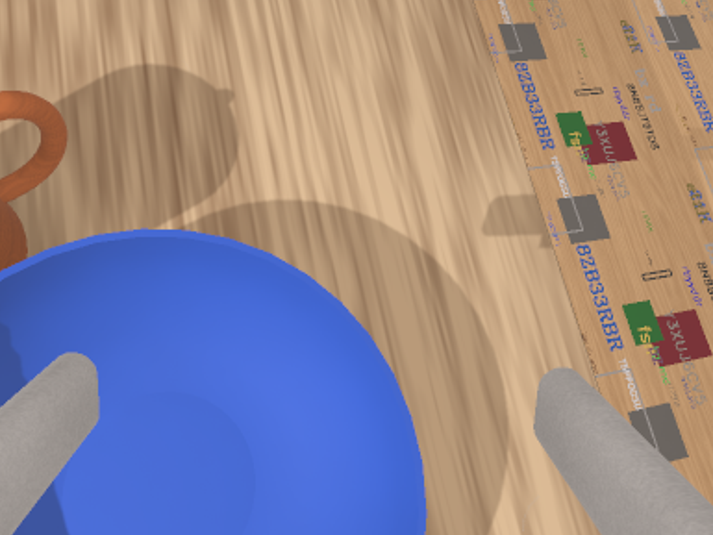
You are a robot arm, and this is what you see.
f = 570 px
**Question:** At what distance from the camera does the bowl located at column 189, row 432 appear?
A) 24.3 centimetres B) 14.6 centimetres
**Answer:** A

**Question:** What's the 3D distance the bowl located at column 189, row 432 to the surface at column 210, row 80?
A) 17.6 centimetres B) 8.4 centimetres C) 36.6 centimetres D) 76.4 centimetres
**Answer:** A

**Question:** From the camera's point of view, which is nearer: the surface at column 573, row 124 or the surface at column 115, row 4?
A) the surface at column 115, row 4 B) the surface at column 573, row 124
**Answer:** A

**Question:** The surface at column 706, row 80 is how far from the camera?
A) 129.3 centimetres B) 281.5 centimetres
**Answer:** A

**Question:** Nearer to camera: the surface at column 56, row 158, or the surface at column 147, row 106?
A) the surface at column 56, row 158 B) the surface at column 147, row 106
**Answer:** A

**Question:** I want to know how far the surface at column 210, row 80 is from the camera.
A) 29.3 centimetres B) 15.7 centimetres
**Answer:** A

